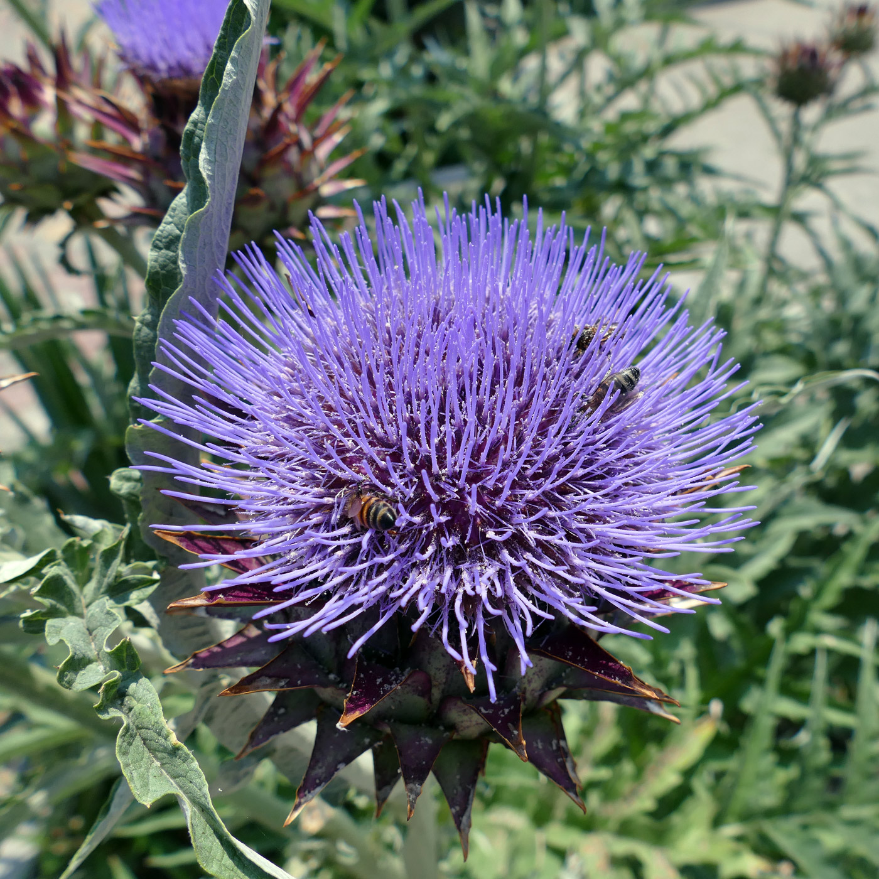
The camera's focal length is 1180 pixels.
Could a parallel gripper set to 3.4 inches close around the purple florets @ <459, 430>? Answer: no
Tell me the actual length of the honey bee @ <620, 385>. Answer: It's 0.6 inches long.
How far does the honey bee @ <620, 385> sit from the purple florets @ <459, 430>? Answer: ~1.4 inches
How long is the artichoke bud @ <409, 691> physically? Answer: My estimate is 4.2 inches.
